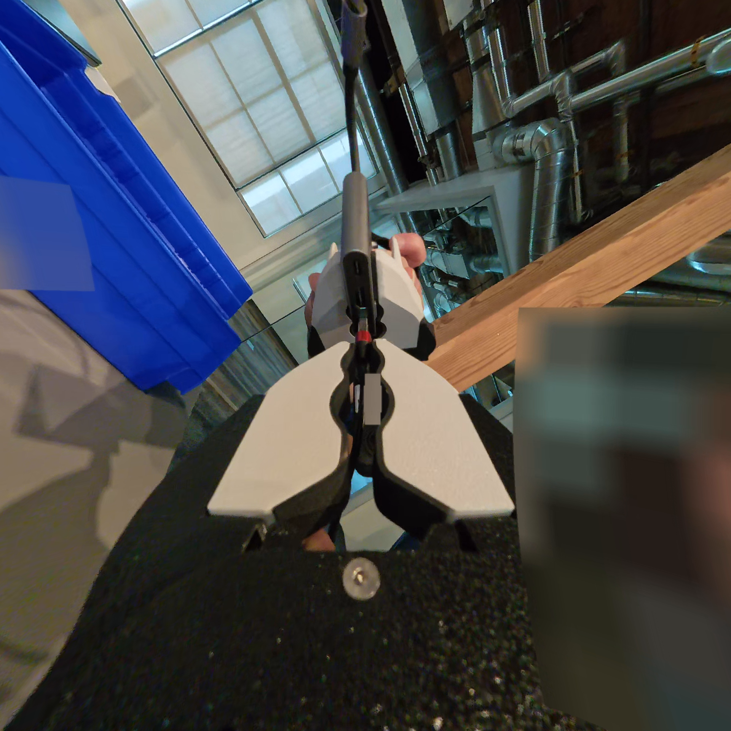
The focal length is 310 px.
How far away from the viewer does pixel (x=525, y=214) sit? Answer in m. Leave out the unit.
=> 2.281
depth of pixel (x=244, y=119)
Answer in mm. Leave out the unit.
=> 4148
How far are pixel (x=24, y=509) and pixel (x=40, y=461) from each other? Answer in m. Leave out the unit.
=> 0.029
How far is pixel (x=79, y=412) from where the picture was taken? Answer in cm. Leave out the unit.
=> 20.9
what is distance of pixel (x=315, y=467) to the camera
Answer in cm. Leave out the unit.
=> 7.1
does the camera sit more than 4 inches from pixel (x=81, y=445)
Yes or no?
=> yes
